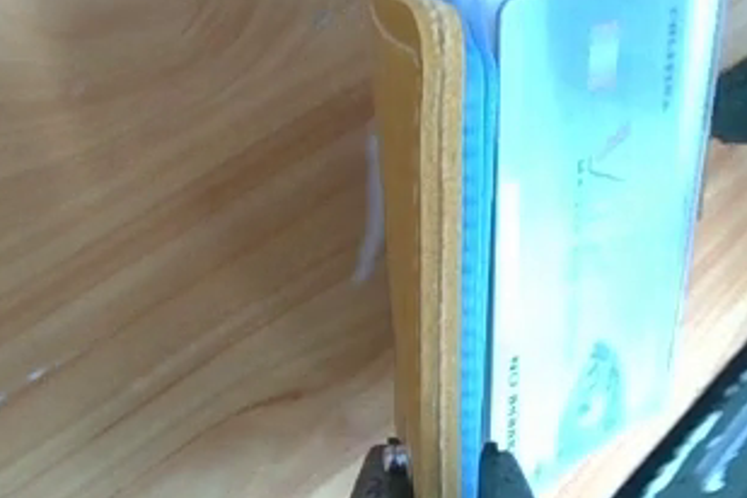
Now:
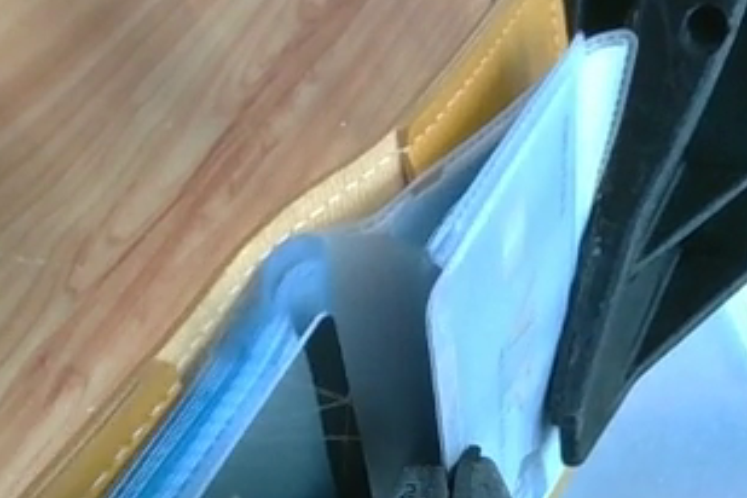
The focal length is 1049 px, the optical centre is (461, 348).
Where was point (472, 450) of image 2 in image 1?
moved
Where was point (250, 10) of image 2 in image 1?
out of view
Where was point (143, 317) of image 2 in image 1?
hidden
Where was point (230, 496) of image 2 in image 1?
moved
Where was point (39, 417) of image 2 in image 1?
hidden
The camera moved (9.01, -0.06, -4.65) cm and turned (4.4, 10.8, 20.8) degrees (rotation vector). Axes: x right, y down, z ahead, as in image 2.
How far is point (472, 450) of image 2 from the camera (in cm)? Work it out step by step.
Same point in image 1: it moved, so can't triangulate
Depth by eye ≈ 13.9 cm
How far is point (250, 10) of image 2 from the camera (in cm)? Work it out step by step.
Same point in image 1: out of view, so can't triangulate
Depth by eye ≈ 39.9 cm
